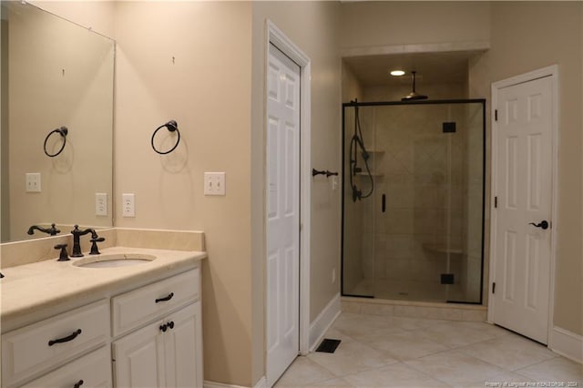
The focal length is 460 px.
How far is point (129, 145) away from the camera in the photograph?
257cm

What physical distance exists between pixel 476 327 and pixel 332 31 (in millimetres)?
2940

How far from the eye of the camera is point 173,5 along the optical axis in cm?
246

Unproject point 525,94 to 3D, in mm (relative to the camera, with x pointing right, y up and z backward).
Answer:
(1914, 817, -3764)

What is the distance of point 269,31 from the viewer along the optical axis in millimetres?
2543

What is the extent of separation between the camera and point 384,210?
4742 millimetres

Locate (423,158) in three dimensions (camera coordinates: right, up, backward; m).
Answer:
(1.33, 0.35, -4.63)

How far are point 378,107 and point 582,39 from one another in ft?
5.88

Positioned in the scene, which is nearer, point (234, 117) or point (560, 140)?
point (234, 117)

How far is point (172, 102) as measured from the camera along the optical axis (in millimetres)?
2469

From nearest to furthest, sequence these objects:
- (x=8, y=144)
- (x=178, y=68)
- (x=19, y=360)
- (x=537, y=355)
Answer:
(x=19, y=360), (x=8, y=144), (x=178, y=68), (x=537, y=355)

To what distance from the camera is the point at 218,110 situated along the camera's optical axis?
2.38m

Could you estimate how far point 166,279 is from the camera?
210cm

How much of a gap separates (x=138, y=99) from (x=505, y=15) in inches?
128

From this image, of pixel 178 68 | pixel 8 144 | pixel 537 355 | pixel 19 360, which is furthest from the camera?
pixel 537 355

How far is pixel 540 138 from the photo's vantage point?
11.9ft

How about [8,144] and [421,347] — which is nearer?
[8,144]

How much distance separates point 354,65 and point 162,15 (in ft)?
9.37

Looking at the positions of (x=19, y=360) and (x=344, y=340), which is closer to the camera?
(x=19, y=360)

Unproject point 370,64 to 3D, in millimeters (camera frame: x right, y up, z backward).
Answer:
(840, 1383, -4895)

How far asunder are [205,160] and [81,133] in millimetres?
672

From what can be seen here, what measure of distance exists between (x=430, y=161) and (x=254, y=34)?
2790 millimetres

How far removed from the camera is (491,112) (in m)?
4.12
